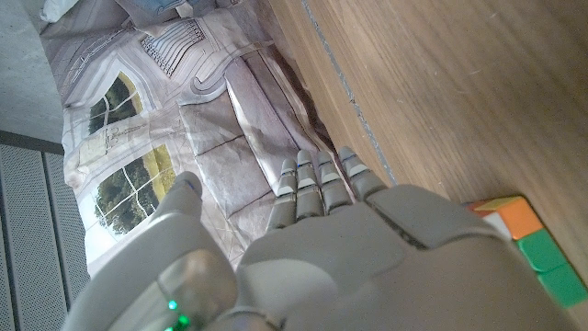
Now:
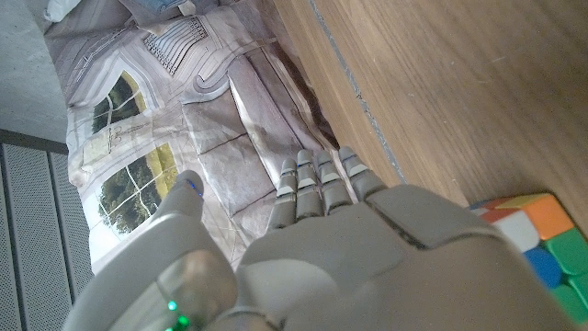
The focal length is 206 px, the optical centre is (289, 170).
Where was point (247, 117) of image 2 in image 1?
[244, 118]
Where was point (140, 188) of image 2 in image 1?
[136, 188]
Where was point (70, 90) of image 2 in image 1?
[66, 91]
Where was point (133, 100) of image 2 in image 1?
[130, 101]
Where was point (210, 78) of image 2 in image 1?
[208, 80]
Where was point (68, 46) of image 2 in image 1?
[64, 46]
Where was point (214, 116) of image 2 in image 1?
[211, 117]
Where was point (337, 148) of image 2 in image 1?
[333, 150]
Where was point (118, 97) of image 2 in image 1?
[114, 97]
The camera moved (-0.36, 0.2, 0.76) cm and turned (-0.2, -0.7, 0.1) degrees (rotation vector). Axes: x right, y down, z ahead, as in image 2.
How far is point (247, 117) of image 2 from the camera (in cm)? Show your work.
Match in image 1: (244, 118)
Lens distortion: small
Corrected for the turn = (244, 118) rotated by (0.2, 0.7, -0.1) degrees = (247, 117)
Shift in x = 247 - 247 = 0 px, too small to triangulate
Depth by eye ≈ 61.3 cm
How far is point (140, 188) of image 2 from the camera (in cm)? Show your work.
Match in image 1: (136, 188)
Lens distortion: small
Corrected for the turn = (136, 188) rotated by (0.2, 0.7, -0.1) degrees = (140, 187)
Shift in y = 187 - 188 = -1 px, too small to triangulate
Depth by eye ≈ 55.7 cm
